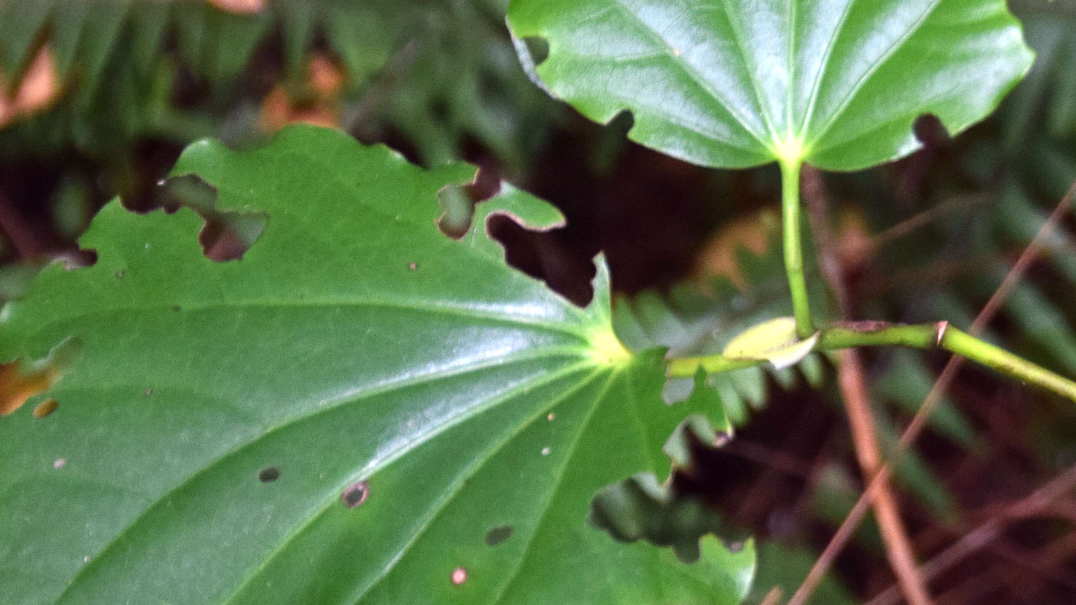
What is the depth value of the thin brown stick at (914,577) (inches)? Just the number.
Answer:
13.6
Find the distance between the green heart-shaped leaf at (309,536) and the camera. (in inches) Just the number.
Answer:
9.8
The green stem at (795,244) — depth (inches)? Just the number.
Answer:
10.0
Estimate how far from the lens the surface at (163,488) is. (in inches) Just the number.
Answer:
9.8
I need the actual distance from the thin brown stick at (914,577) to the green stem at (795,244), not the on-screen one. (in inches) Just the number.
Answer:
4.6
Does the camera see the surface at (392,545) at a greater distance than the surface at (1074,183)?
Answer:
Nope.
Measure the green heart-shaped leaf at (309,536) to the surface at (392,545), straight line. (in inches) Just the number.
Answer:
0.5
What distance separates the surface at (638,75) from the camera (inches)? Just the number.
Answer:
10.5
